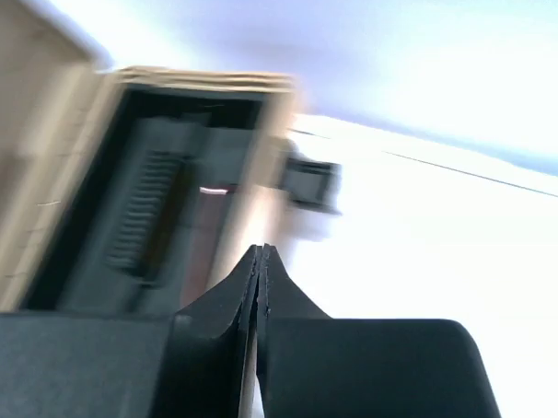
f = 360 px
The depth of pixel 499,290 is 16 inches.
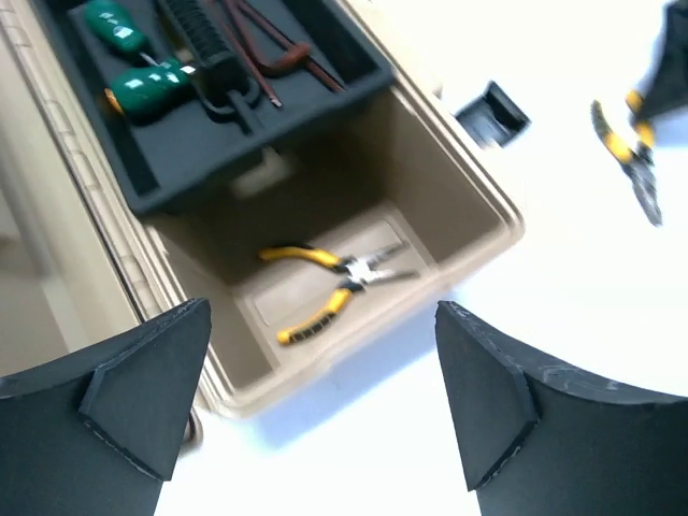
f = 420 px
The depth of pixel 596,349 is 16 inches.
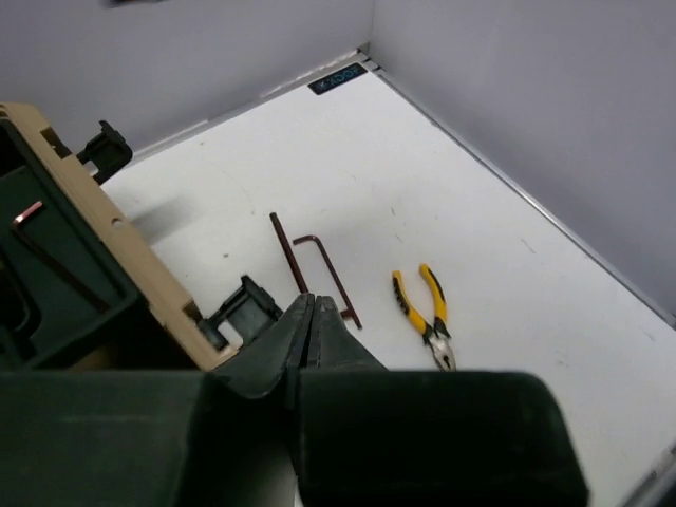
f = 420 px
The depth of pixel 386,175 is 24 inches.
